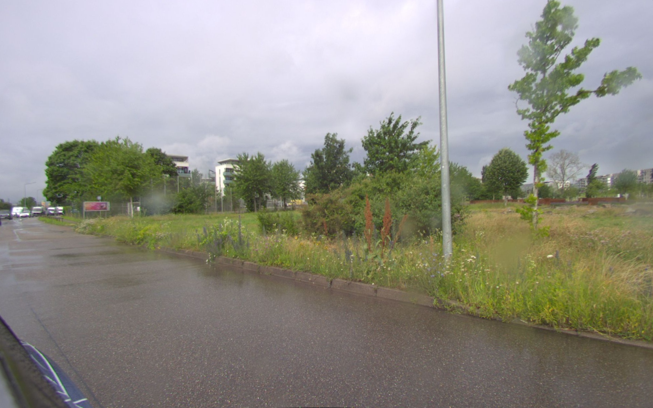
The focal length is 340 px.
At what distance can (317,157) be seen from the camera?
3852 centimetres

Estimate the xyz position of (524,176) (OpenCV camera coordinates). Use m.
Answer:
(25.51, -3.17, 42.63)

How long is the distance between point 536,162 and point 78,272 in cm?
1083

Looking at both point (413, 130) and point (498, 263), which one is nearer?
point (498, 263)

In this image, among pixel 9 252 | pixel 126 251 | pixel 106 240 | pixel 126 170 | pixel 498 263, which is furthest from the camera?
pixel 126 170

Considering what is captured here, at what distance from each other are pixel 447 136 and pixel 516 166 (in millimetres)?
42832

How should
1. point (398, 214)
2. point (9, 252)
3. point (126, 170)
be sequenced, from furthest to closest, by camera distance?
point (126, 170)
point (9, 252)
point (398, 214)

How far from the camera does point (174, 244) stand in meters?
11.4

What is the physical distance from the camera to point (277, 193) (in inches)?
2536

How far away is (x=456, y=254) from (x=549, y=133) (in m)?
3.52

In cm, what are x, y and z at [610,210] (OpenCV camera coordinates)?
(1967, 53, 2307)

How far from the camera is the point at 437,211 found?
8483 millimetres

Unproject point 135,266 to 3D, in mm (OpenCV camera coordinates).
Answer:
(-8069, 2697, 14723)

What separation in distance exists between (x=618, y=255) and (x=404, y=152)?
996cm

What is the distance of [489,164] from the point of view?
4501 cm

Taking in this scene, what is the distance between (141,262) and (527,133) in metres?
14.2

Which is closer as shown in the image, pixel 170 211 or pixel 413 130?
pixel 413 130

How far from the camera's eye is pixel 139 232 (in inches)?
562

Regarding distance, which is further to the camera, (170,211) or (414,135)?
(170,211)

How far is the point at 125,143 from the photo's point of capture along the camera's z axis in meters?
39.2

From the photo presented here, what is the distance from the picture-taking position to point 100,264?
368 inches

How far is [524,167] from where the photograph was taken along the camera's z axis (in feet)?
139

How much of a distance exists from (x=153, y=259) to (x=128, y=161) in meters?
22.6
